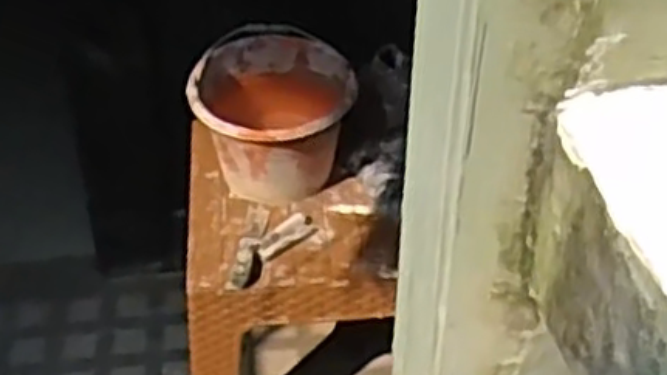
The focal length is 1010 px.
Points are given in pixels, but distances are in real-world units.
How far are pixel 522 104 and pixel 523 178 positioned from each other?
0.032 m

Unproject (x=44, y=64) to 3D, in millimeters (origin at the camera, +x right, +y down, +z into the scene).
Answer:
(-589, -252, 2088)

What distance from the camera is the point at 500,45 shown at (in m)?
0.306

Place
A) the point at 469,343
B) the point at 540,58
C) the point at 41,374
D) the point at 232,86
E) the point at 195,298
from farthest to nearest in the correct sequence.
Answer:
1. the point at 41,374
2. the point at 232,86
3. the point at 195,298
4. the point at 469,343
5. the point at 540,58

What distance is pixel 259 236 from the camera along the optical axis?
1.691m

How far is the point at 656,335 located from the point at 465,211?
0.094 meters

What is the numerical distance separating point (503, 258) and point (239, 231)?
1357mm

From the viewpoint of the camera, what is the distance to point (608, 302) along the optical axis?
0.981 ft

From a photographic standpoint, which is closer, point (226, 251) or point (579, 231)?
point (579, 231)

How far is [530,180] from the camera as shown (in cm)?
34.1

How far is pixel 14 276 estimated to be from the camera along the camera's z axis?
7.024 feet

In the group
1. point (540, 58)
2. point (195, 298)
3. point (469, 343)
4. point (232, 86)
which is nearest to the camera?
point (540, 58)

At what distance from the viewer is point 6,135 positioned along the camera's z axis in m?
2.122

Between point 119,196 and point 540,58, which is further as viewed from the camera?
point 119,196

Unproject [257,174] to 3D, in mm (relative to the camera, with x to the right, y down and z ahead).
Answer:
(-123, -22, 1660)

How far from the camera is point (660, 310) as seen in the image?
0.268 meters

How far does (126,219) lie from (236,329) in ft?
1.920

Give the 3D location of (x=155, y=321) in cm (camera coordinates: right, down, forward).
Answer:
(-37.1, 27.9, 215.5)

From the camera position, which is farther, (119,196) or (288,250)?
(119,196)

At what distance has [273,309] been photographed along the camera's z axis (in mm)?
1637

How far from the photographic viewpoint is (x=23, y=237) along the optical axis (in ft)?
7.037

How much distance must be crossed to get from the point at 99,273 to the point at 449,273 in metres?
1.897

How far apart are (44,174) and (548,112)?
76.10 inches
